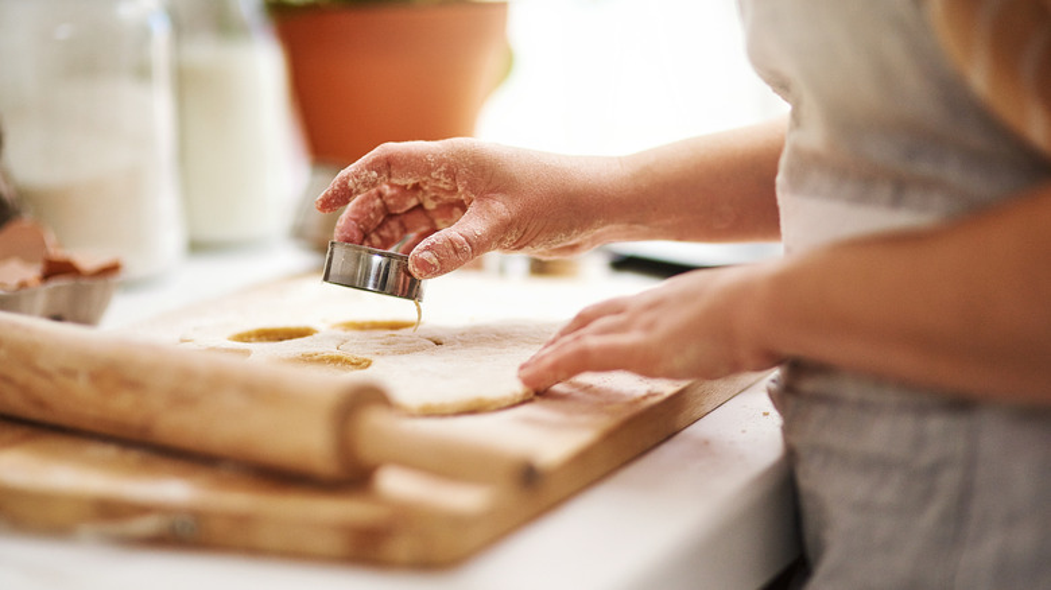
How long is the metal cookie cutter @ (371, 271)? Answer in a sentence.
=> I make the metal cookie cutter @ (371, 271) about 0.059 meters.
